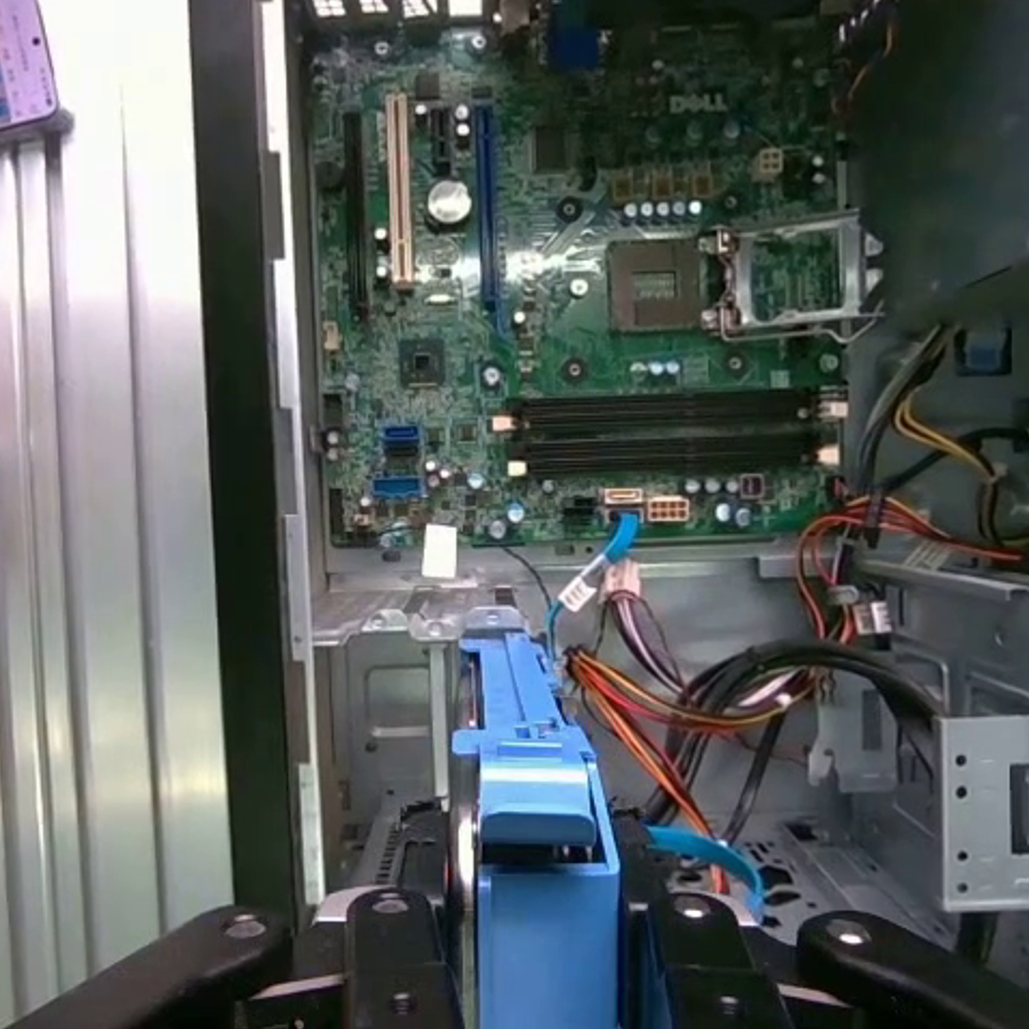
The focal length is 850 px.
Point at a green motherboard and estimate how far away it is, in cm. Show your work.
Location: (537, 375)
Edge pixels: (574, 69), (587, 536)
Apparent span = sqrt((587 - 574)^2 + (536 - 69)^2) = 467 px
Physical span: about 21.7 cm
Depth = focal length * physical span / apparent span = 850 * 21.7 / 467 = 39.5 cm
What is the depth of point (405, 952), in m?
0.097
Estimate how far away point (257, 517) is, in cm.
25.1
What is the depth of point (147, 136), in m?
0.418
